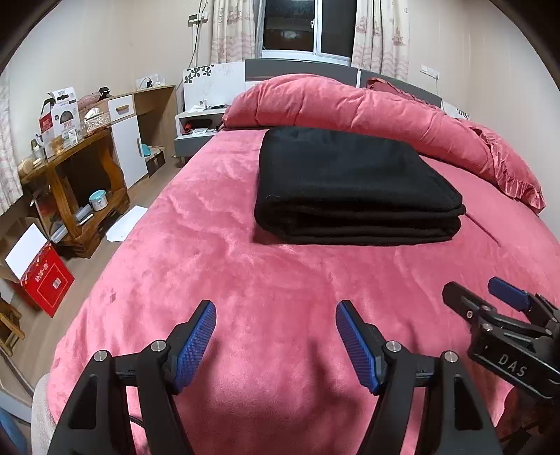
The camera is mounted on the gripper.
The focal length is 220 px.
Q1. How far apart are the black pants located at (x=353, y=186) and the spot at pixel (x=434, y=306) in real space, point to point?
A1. 16.4 centimeters.

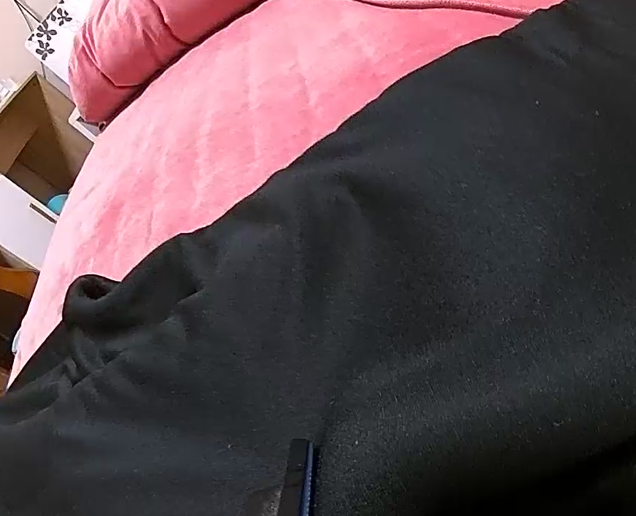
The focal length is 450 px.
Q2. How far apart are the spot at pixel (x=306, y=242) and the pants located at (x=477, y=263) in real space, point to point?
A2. 6.0 centimeters.

